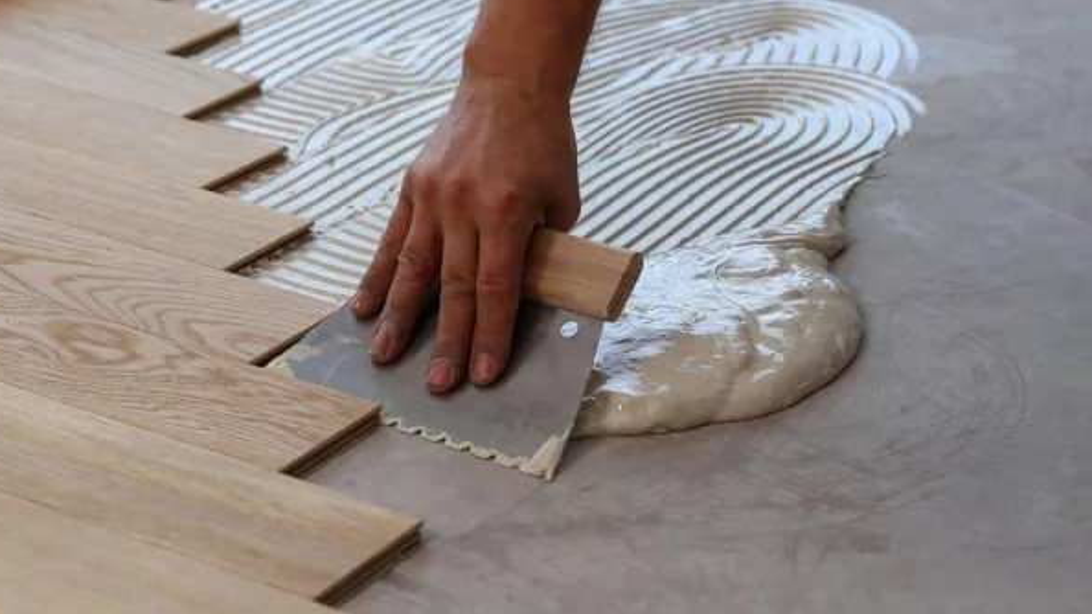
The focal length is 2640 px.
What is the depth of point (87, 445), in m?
1.470
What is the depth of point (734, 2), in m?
2.077
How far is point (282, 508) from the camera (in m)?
1.436
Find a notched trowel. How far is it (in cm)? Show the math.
Location: (530, 374)
Endpoints: (298, 377), (618, 315)
Apparent size = √((618 - 298)² + (377 - 315)²) = 326 px
Actual size ≈ 19.0 cm
Distance from the camera = focal length × actual size / apparent size = 2640 × 19.0 / 326 = 153.9 cm
